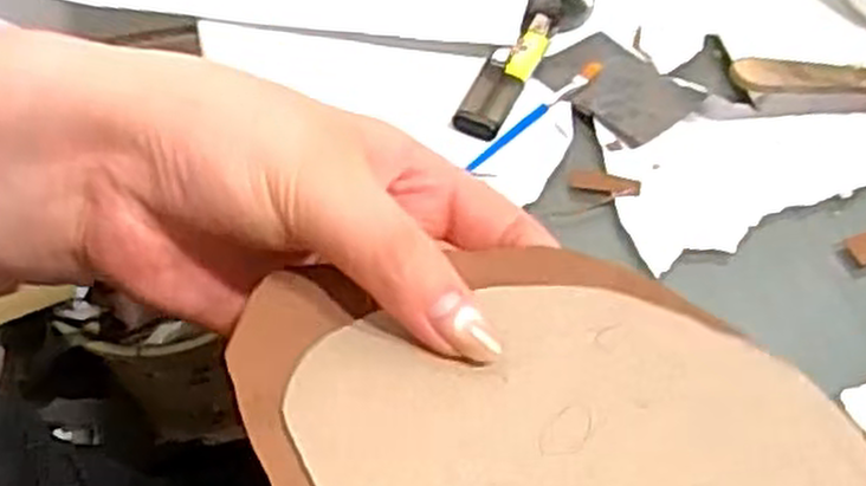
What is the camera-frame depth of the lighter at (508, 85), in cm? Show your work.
Opposite edges: (543, 13), (470, 137)
Physical span across the view ≈ 6.9 cm
Span in the image = √((543 − 470)² + (137 − 13)²) = 144 px
Focal length ≈ 940 px
Distance from the camera = focal length × physical span / span in the image = 940 × 6.9 / 144 = 45.0 cm
